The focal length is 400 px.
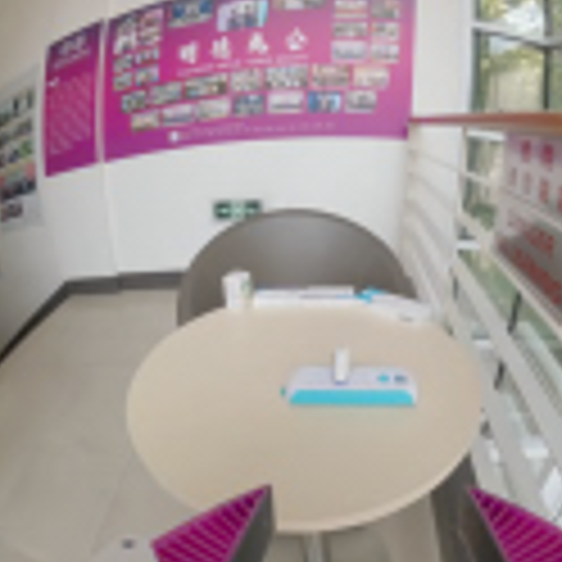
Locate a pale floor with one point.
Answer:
(24, 450)

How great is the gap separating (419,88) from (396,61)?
234 mm

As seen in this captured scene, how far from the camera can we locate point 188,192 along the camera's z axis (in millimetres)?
2759

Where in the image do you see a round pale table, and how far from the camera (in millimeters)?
(206,419), 555 millimeters

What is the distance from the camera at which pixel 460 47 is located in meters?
2.041

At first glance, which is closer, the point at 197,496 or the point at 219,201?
the point at 197,496

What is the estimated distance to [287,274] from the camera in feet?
4.888

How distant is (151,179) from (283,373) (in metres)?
2.504

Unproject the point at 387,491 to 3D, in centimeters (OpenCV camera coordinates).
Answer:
(11.6, 24.4, 40.3)

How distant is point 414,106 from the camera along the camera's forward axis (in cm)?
226.7

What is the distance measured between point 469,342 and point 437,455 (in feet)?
2.622

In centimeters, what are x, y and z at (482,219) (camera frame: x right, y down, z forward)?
(141.9, -48.6, 258.6)

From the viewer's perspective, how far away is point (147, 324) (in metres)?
2.600

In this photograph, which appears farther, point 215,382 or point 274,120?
point 274,120

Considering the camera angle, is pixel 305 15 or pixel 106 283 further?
pixel 106 283

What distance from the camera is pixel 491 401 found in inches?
34.04

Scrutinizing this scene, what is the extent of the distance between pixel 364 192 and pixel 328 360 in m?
2.072

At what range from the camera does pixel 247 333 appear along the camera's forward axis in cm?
78.2

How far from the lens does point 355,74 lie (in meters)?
2.244
